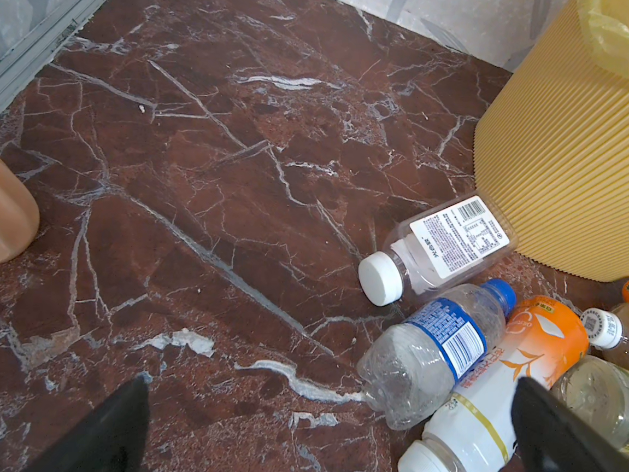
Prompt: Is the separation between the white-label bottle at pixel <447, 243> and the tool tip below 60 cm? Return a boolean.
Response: true

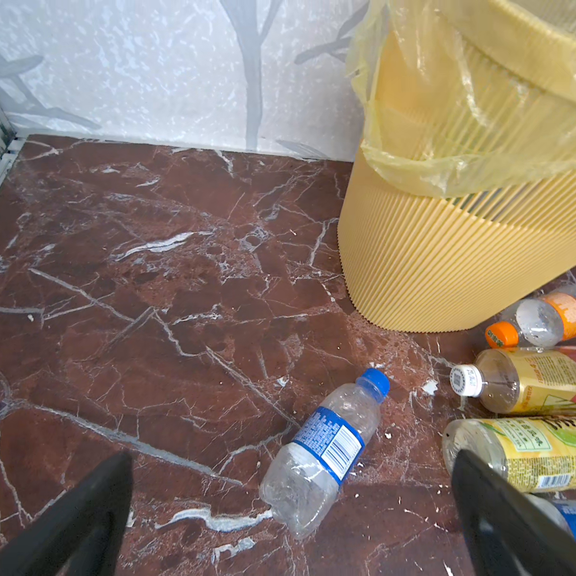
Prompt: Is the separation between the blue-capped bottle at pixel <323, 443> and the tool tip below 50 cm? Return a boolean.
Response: true

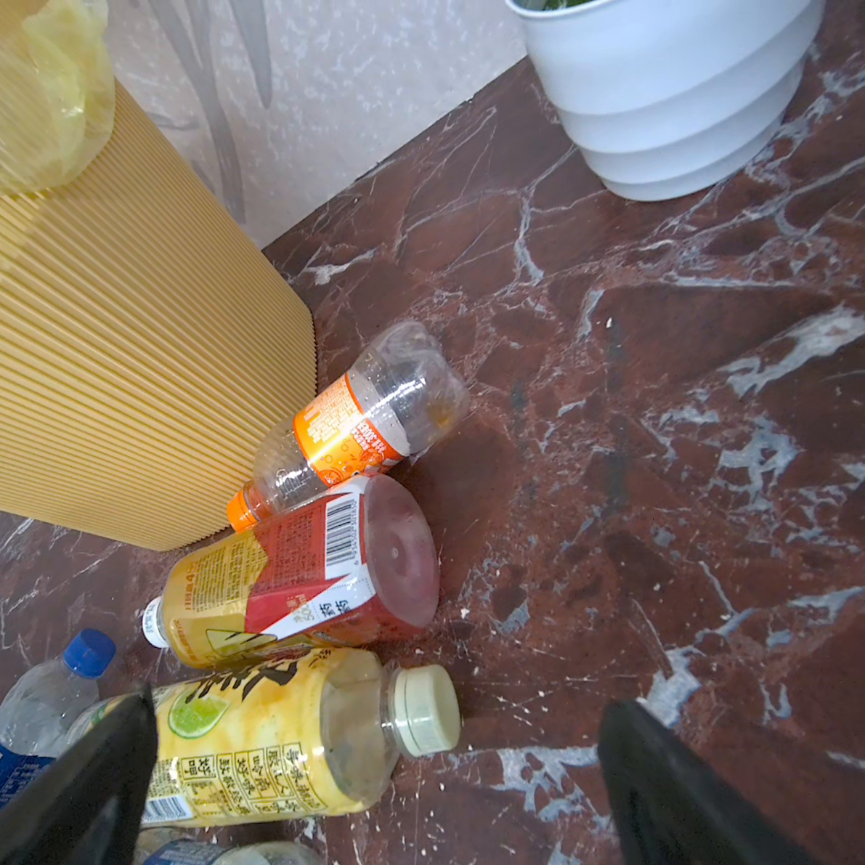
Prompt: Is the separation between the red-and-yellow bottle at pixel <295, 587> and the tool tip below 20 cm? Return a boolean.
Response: true

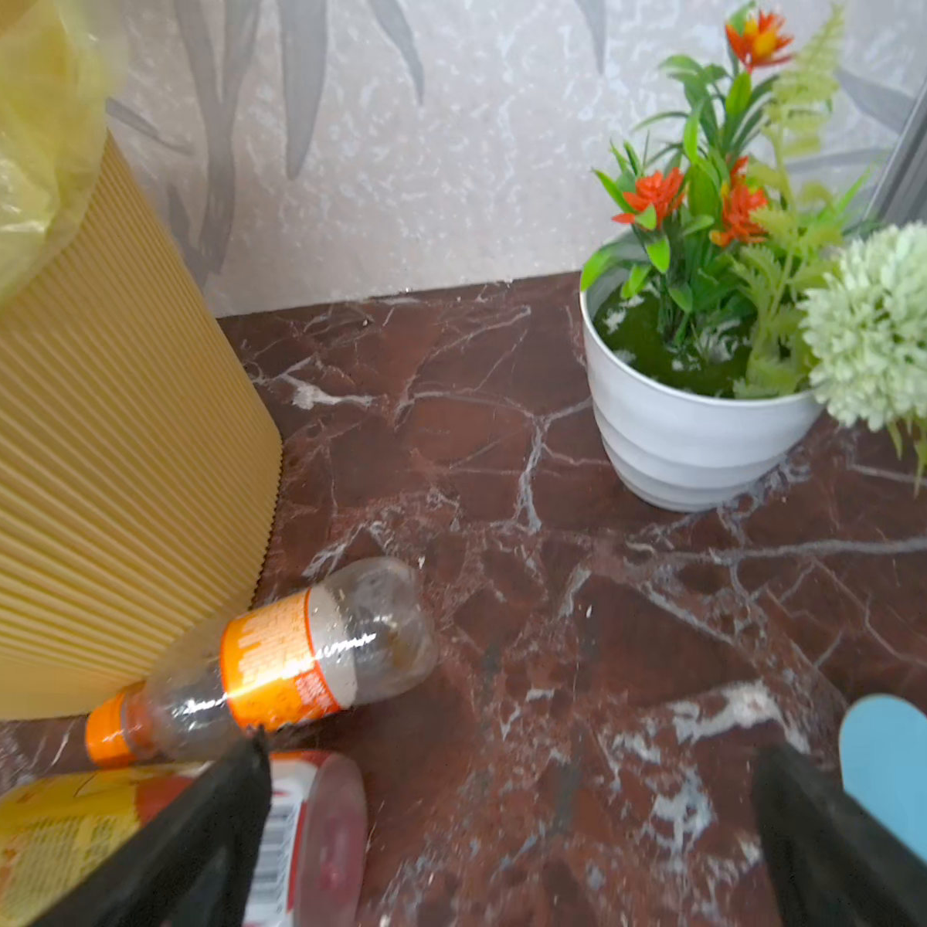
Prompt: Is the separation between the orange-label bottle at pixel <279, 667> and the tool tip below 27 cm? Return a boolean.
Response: true

